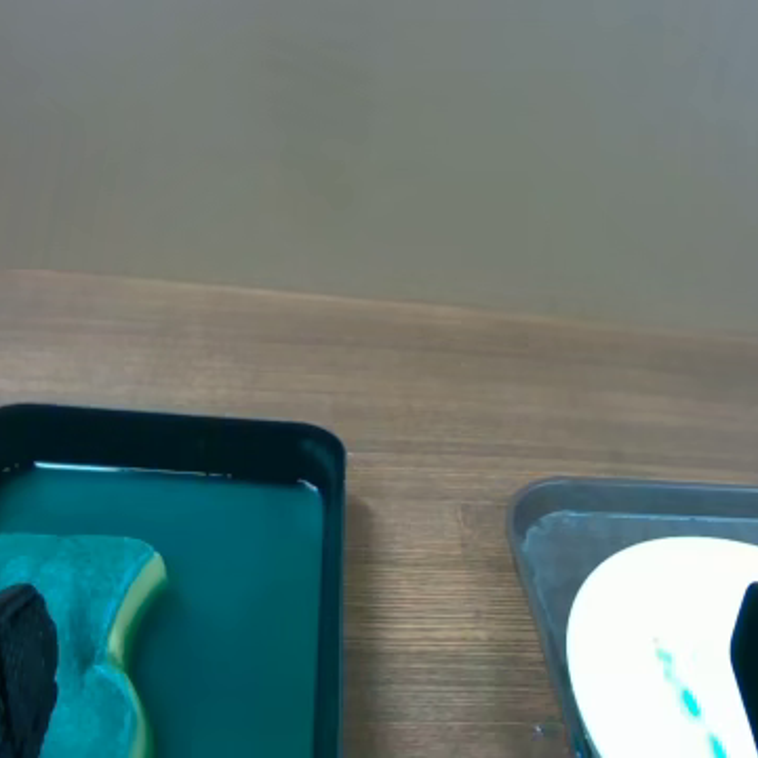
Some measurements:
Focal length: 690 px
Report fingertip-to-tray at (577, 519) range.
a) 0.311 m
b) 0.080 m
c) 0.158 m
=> a)
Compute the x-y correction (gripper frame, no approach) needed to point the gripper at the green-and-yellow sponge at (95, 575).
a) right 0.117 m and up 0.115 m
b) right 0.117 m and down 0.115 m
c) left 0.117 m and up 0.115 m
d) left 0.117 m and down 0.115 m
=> d)
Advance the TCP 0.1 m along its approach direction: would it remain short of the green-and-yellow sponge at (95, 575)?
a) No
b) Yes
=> b)
